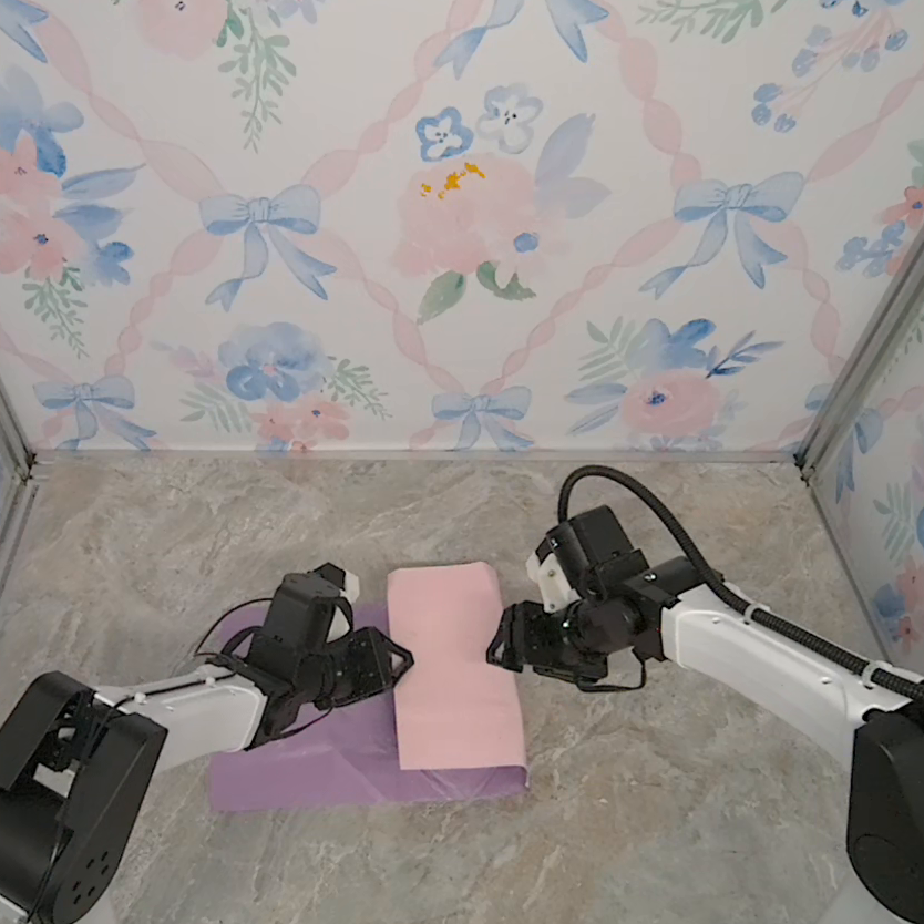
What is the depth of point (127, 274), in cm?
105.3
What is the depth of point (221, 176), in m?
0.963
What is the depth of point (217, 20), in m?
0.835
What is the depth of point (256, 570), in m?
1.115
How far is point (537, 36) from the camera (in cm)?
85.1
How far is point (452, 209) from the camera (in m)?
0.995
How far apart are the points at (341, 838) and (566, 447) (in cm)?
70.0
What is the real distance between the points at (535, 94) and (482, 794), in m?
0.766
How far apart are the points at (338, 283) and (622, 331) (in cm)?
39.4
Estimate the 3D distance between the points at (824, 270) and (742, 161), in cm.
20.4
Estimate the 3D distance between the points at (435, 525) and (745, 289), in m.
0.506
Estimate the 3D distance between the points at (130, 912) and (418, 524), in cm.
60.8
